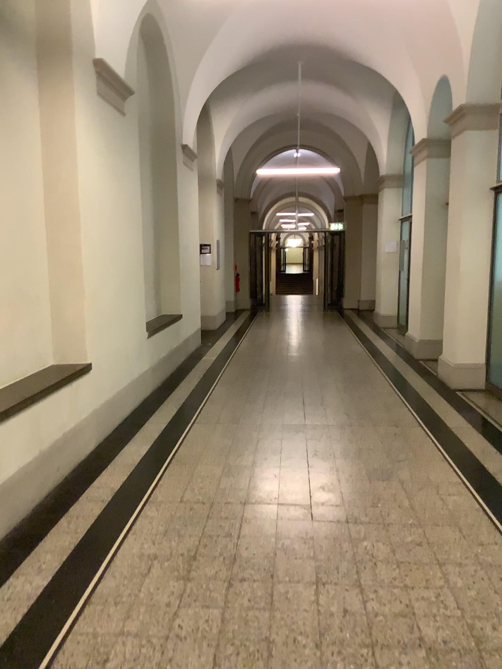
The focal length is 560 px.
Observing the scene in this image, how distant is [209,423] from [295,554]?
2226 millimetres

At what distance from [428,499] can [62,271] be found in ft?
9.84

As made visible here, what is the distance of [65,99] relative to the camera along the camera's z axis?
411 cm

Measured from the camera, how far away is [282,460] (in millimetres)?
4051

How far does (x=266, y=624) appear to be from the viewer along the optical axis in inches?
89.3

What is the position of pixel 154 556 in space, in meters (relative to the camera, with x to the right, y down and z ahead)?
(-0.48, 1.15, 2.78)

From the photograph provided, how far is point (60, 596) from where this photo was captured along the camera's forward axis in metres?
2.46

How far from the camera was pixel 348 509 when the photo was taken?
3.27 metres

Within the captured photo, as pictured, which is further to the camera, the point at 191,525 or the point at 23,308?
the point at 23,308

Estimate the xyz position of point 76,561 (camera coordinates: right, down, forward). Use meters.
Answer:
(-0.85, 1.15, 2.73)

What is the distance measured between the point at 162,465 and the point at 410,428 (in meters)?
2.12

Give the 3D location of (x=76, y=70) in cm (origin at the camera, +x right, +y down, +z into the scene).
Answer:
(-130, -191, 415)

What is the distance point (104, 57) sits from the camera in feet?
15.1

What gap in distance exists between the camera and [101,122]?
454 centimetres

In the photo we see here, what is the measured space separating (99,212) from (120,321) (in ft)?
3.23

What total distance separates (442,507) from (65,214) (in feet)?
10.7

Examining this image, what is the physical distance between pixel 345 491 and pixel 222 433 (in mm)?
1399

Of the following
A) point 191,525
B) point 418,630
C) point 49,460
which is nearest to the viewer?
point 418,630

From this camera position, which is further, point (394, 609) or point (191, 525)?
point (191, 525)

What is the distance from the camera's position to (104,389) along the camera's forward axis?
181 inches

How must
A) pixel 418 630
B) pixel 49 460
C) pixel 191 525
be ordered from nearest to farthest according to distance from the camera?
pixel 418 630 < pixel 191 525 < pixel 49 460

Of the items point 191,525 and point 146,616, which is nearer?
point 146,616

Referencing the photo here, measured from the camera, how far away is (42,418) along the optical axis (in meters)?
3.46
